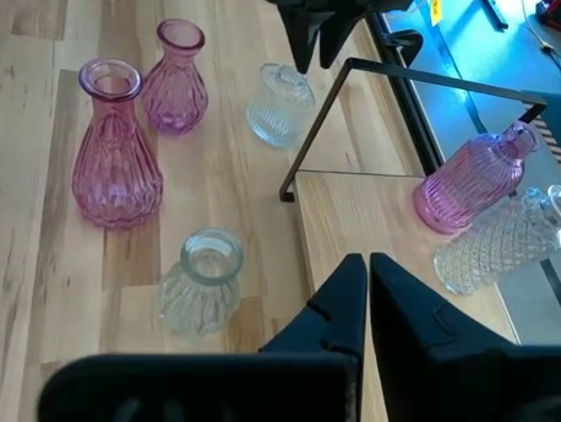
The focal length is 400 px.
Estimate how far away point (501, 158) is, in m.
0.341
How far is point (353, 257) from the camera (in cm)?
10.1
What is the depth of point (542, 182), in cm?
210.3
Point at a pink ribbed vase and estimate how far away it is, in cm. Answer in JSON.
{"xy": [481, 174], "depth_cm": 35.0}
